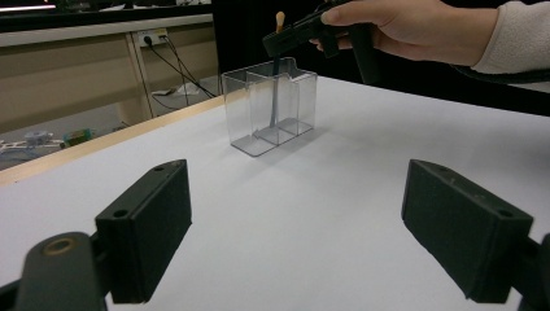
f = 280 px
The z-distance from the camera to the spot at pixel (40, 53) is 1260 mm.
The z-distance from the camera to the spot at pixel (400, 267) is 223 mm.
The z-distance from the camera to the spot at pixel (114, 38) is 1416 mm.
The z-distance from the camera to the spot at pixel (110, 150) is 400 mm.
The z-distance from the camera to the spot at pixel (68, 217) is 282 mm.
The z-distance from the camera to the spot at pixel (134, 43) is 1359 mm.
